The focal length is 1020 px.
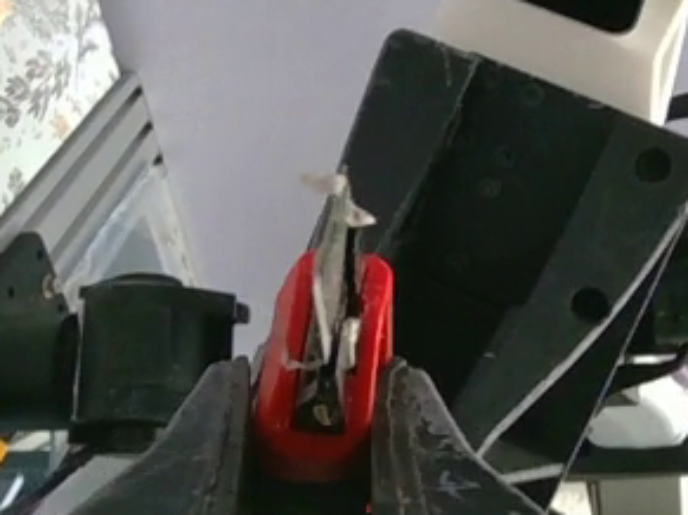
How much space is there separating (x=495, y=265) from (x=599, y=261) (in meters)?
0.028

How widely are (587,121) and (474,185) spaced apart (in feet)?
0.094

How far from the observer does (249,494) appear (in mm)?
114

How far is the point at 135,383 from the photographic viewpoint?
18.93 inches

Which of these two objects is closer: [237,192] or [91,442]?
[91,442]

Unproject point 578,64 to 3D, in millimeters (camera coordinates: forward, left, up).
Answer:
(238, -55, 45)

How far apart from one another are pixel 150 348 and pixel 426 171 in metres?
0.296

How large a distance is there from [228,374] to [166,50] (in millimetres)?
680

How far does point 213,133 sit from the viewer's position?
81.3 cm

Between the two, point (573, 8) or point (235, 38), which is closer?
point (573, 8)

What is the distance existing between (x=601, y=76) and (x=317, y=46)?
1.768 feet

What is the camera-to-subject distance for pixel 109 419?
1.574ft

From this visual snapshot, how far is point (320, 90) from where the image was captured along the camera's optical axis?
77.7 cm

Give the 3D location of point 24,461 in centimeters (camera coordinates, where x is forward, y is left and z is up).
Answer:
(59.8, 18.9, -12.1)

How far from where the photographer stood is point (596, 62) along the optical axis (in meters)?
0.237

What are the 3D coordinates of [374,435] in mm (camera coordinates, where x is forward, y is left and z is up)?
(117, -3, -21)

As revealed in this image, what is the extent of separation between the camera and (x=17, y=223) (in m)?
0.614

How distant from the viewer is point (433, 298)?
233 millimetres

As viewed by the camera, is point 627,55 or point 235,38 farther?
point 235,38

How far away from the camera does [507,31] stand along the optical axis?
0.241m

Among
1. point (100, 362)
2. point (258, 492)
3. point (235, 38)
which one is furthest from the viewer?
point (235, 38)

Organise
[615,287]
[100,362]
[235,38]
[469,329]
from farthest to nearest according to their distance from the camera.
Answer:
1. [235,38]
2. [100,362]
3. [469,329]
4. [615,287]

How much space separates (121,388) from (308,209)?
0.381m
